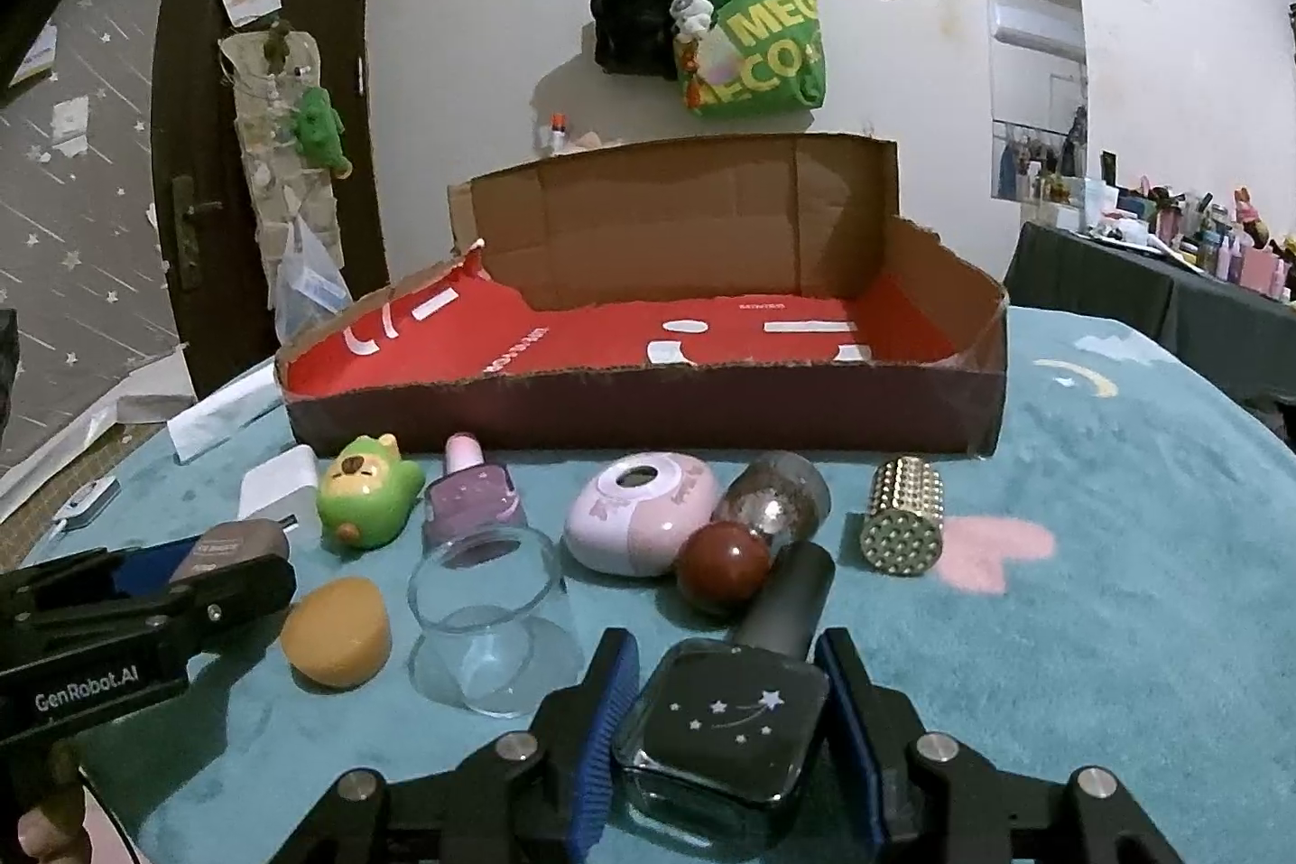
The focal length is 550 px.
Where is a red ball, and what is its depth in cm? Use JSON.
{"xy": [723, 568], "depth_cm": 14.0}
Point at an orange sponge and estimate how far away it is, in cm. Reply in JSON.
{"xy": [335, 631], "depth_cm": 12.4}
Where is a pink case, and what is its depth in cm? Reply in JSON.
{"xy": [637, 514], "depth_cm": 15.7}
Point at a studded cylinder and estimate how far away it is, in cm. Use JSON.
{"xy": [903, 527], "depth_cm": 15.2}
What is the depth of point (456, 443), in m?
0.215
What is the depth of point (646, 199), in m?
0.393
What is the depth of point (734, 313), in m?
0.398
